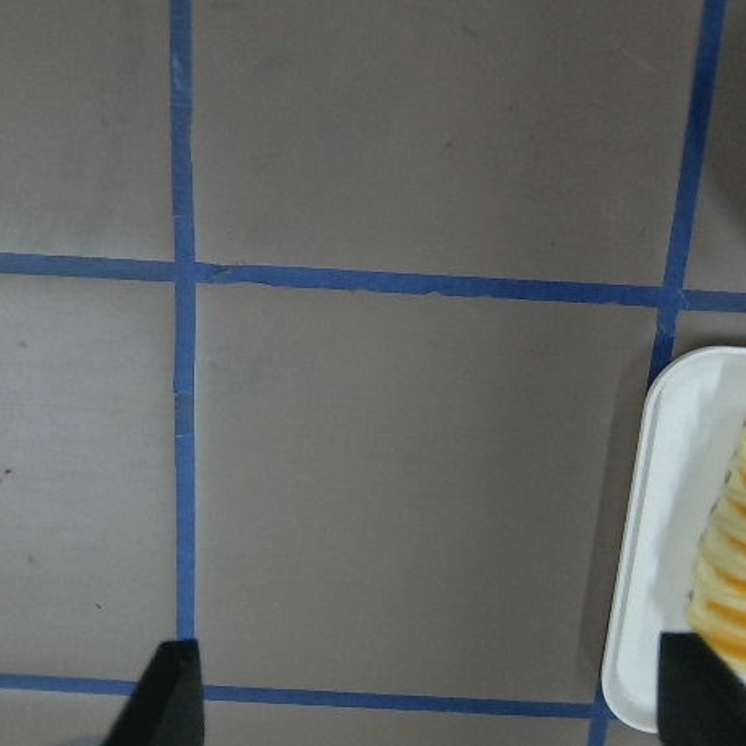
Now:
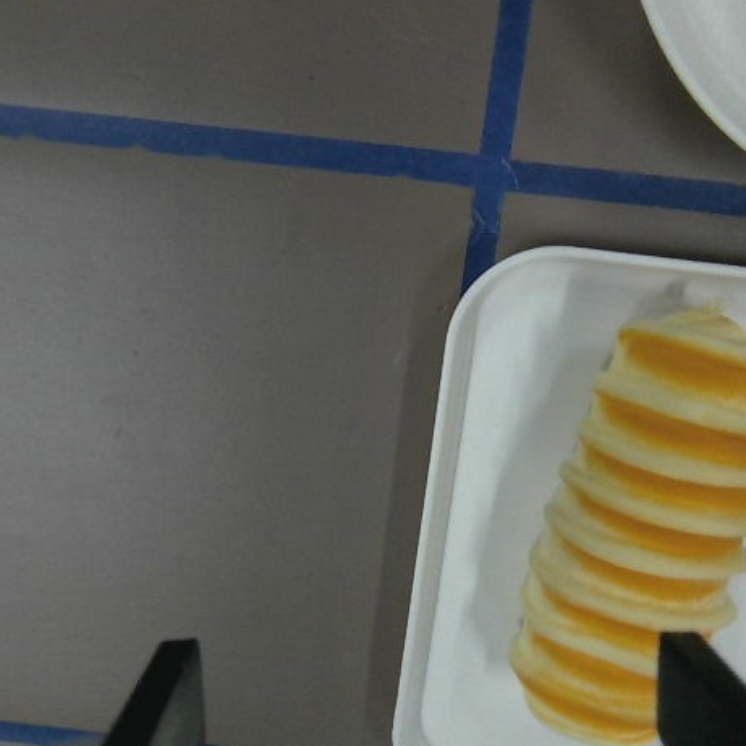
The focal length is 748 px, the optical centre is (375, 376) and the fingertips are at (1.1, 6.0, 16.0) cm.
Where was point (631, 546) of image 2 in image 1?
out of view
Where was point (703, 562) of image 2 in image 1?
out of view
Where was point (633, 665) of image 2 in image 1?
out of view
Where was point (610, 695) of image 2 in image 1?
out of view
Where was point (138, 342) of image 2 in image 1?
[428, 424]
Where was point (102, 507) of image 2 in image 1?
[392, 537]
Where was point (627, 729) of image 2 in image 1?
out of view
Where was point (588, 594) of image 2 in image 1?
out of view
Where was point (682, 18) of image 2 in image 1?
out of view
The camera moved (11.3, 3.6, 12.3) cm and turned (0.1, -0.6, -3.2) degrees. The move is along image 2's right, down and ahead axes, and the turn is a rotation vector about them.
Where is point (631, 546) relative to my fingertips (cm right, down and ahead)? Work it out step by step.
In image 1: out of view, so can't triangulate
Estimated depth ≈ 23.2 cm
Right of the camera = (x − centre x) × depth / focal length = (631 − 375) × 23.2 / 748 = 7.9 cm
Down from the camera = (y − centre y) × depth / focal length = (546 − 376) × 23.2 / 748 = 5.3 cm
Offset = (right, down, depth) − fingertips = (7.9, 5.3, 23.2) − (1.1, 6.0, 16.0) = (6.8, -0.7, 7.2) cm
Would the fingertips close on that exact spot? no
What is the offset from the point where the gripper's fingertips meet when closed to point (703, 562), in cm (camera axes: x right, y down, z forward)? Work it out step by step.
In image 1: out of view, so can't triangulate
Estimated depth ≈ 23.0 cm
Right of the camera = (x − centre x) × depth / focal length = (703 − 375) × 23.0 / 748 = 10.1 cm
Down from the camera = (y − centre y) × depth / focal length = (562 − 376) × 23.0 / 748 = 5.7 cm
Offset = (right, down, depth) − fingertips = (10.1, 5.7, 23.0) − (1.1, 6.0, 16.0) = (9.0, -0.3, 7.0) cm
Would the fingertips close on that exact spot? no
